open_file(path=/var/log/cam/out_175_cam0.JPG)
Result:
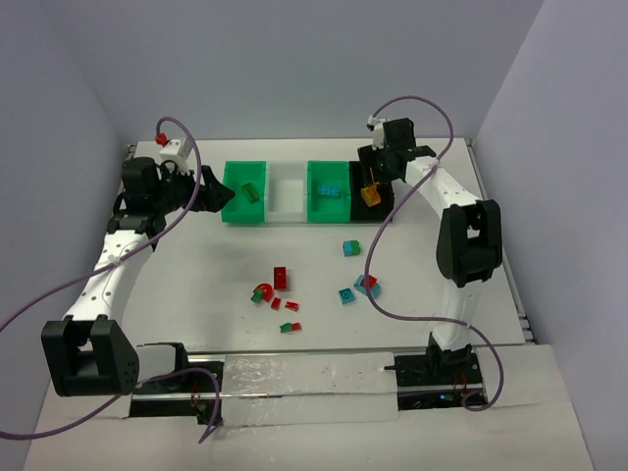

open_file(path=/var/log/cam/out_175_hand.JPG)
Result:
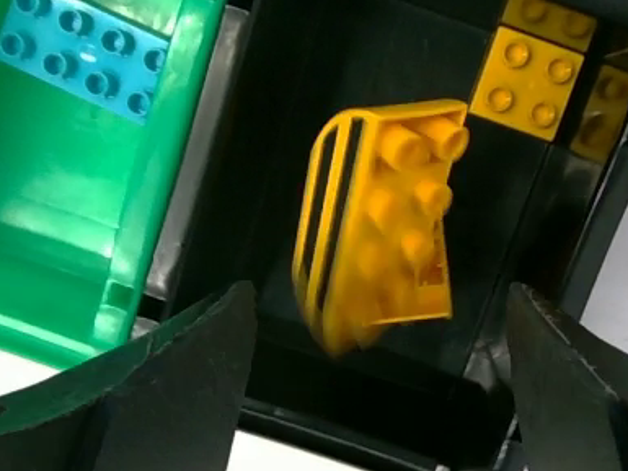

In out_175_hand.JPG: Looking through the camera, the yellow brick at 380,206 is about 19.8 cm away.
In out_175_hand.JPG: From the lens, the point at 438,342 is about 25.4 cm away.
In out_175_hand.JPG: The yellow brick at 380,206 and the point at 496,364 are 7.2 cm apart.
